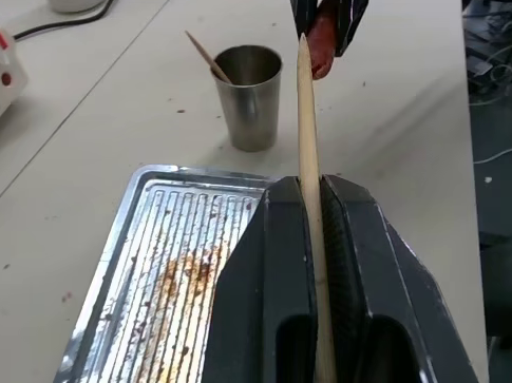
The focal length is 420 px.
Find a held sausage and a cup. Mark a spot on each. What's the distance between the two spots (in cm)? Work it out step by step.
Held sausage: at (323, 37), depth: about 21.6 cm
Cup: at (250, 97), depth: about 33.9 cm
Difference in the image plane: about 4.8 cm
Depth difference = 33.9 - 21.6 = 12.3 cm
Total distance = sqrt(difference in the image plane^2 + depth difference^2) = sqrt(4.8^2 + 12.3^2) = 13.2 cm
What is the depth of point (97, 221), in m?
0.33
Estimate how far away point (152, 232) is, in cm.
32.1
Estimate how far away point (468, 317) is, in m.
0.27
